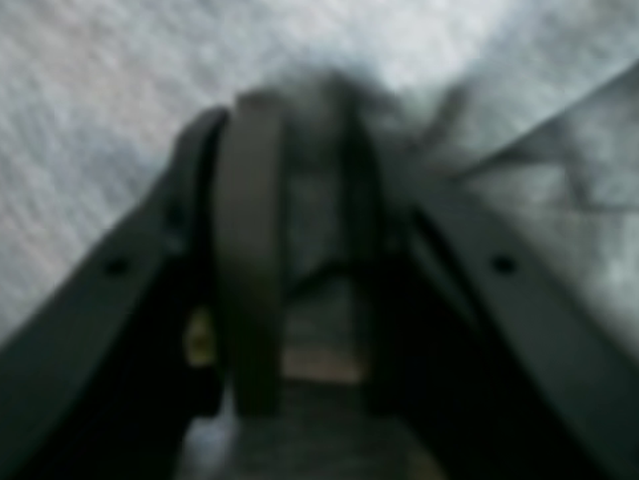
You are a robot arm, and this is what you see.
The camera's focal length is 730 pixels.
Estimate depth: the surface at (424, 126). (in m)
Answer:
0.114
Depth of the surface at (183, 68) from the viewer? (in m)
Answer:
0.119
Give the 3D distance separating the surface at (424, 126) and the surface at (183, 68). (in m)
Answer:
0.041
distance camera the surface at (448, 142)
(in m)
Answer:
0.114
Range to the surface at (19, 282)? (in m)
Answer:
0.125
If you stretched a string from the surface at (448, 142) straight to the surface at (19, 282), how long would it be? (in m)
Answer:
0.076
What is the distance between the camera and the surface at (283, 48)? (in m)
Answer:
0.114
